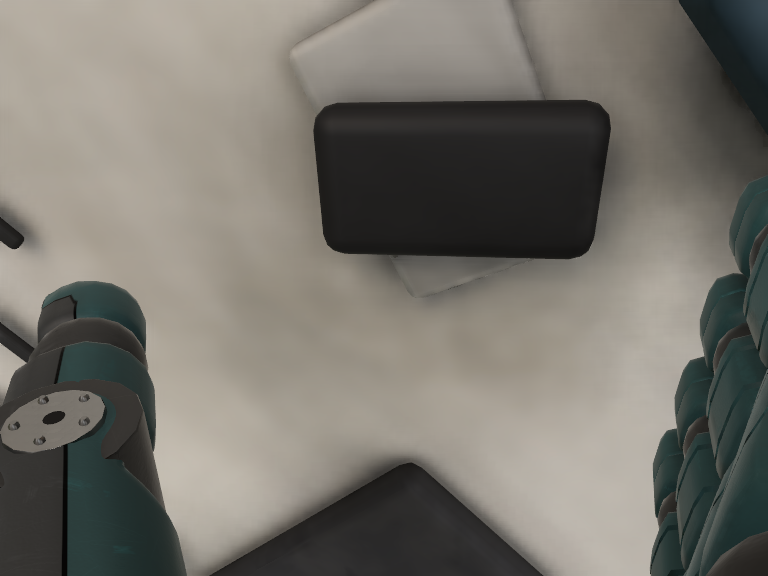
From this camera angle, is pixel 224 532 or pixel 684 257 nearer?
pixel 684 257

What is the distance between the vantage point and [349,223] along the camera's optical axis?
0.602 feet

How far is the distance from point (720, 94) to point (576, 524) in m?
0.204

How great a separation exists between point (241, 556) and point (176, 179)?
8.91 inches

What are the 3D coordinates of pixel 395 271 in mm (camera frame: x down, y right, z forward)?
(-7, 5, 224)

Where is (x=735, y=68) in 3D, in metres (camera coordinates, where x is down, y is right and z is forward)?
(-0.055, 0.088, 0.142)

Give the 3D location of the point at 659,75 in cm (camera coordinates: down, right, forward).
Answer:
(-6.7, 8.6, 17.7)

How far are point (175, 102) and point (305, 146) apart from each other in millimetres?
49

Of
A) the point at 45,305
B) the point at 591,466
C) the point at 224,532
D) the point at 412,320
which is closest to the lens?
the point at 45,305

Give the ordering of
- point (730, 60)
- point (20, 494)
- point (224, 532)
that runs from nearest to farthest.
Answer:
point (20, 494), point (730, 60), point (224, 532)

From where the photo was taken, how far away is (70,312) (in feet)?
0.509

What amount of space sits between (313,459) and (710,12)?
0.239m

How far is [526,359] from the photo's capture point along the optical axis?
0.772 ft

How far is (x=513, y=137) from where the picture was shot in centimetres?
16.3

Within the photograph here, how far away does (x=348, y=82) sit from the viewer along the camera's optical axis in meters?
0.180

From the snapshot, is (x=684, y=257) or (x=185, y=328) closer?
(x=684, y=257)

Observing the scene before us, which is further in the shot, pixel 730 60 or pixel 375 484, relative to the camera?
pixel 375 484

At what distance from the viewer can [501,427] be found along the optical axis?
0.836ft

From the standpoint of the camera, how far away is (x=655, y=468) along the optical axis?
0.186m

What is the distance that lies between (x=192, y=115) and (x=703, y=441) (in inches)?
7.49

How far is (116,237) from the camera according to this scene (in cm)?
23.4

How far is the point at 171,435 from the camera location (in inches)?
11.28

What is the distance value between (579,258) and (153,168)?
16.5 cm
